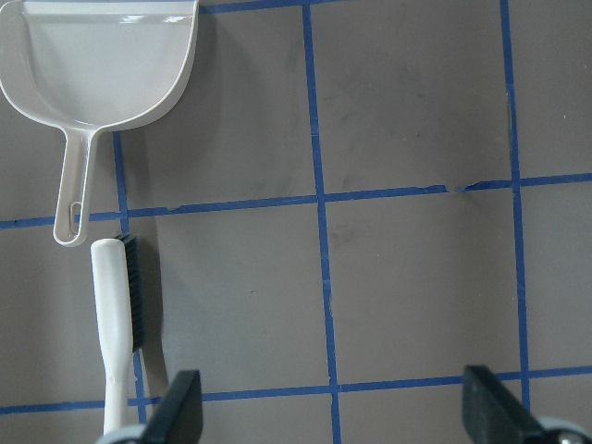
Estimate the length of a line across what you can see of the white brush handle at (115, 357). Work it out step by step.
True size ≈ 20.9 cm
Endpoints: (107, 238), (121, 426)
Apparent size = √((121 − 107)² + (426 − 238)²) = 189 px
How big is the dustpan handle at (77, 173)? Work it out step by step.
True size ≈ 12.6 cm
Endpoints: (68, 246), (83, 131)
Apparent size = √((83 − 68)² + (246 − 131)²) = 116 px
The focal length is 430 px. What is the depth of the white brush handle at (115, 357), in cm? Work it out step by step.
Depth = focal length × true size / apparent size = 430 × 20.9 / 189 = 47.6 cm
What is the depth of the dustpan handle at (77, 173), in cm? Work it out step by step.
Depth = focal length × true size / apparent size = 430 × 12.6 / 116 = 46.7 cm
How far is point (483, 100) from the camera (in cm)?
50.9
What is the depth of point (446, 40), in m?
0.506
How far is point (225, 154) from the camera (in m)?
0.520
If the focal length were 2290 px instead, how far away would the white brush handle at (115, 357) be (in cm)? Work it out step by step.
Depth = focal length × true size / apparent size = 2290 × 20.9 / 189 = 253.2 cm
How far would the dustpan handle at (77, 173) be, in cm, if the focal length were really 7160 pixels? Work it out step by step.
Depth = focal length × true size / apparent size = 7160 × 12.6 / 116 = 777.7 cm
